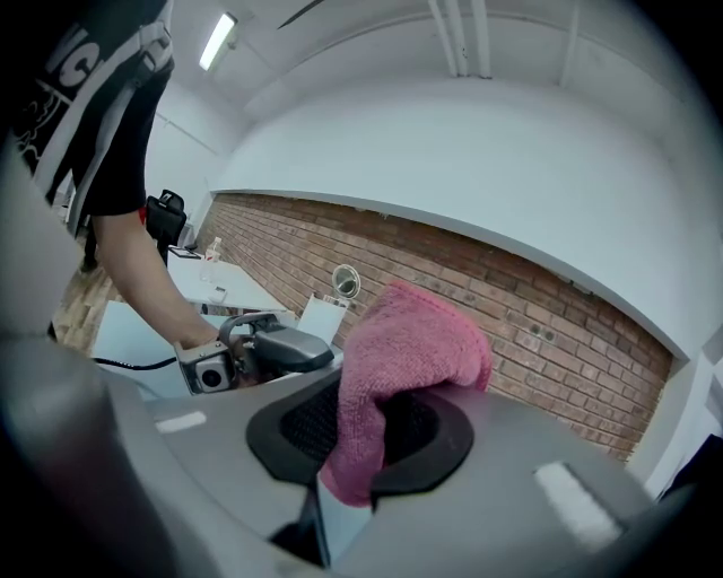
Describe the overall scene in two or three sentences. A wide fisheye view shows a room with white upper walls, a brick lower wall and white tables. In the foreground, a gripper holds a fuzzy piece of fabric, while a person in a dark short-sleeved shirt reaches in from the left with a grey device near their hand. A black chair and a clear bottle are visible in the background.
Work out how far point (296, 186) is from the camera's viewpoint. 95.7 cm
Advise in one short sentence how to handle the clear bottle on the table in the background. Grip it gently around the middle and keep it upright.
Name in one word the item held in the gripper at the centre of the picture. Cloth
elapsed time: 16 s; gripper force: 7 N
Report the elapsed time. 16 s
